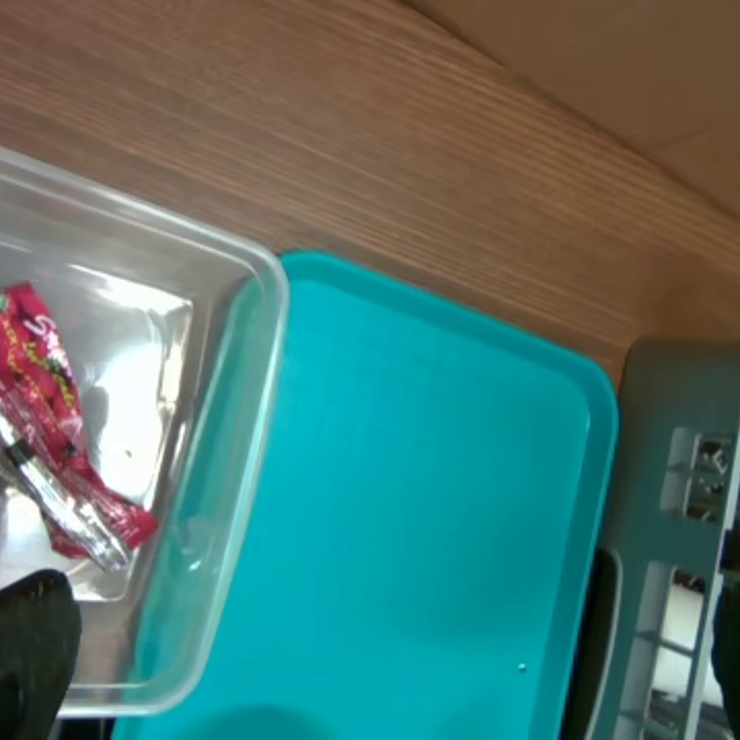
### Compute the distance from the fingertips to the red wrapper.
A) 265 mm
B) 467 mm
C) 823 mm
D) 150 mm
A)

